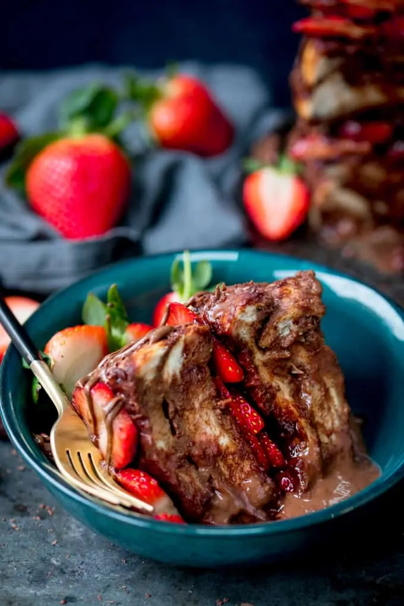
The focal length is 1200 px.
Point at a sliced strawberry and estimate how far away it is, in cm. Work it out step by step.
Location: (100, 430)
Edge pixels: (82, 387), (129, 462)
Apparent size = √((129 − 82)² + (462 − 387)²) = 89 px
True size ≈ 2.5 cm
Depth = focal length × true size / apparent size = 1200 × 2.5 / 89 = 33.7 cm
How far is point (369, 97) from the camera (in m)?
0.523
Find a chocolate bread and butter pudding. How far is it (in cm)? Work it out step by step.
Location: (267, 390)
Edge pixels: (117, 352), (376, 470)
Apparent size = √((376 − 117)² + (470 − 352)²) = 285 px
True size ≈ 8.6 cm
Depth = focal length × true size / apparent size = 1200 × 8.6 / 285 = 36.2 cm
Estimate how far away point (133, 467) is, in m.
0.346
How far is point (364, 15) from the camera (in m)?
0.508
